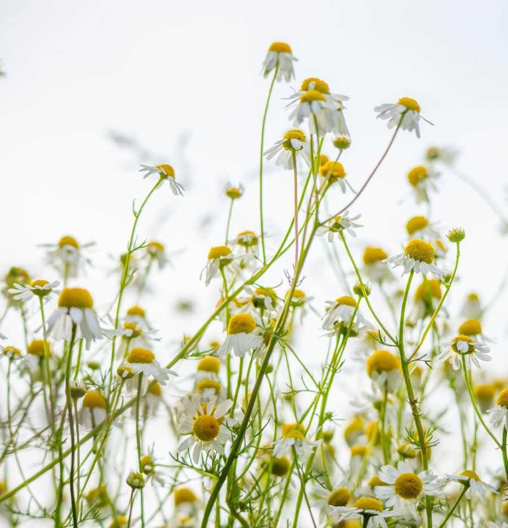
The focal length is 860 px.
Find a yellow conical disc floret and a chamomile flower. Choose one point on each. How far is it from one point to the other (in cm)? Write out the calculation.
Yellow conical disc floret: at (75, 299), depth ≈ 23.7 cm
Chamomile flower: at (405, 486), depth ≈ 25.8 cm
Difference across the image ≈ 11.0 cm
Depth difference = 25.8 − 23.7 = 2.1 cm
Straight-line distance = √(difference across the image² + depth difference²) = √(11.0² + 2.1²) = 11.2 cm
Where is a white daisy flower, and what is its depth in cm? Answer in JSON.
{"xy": [203, 426], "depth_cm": 26.1}
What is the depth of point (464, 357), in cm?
27.9
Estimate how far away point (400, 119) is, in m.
0.261
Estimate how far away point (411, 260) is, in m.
0.276
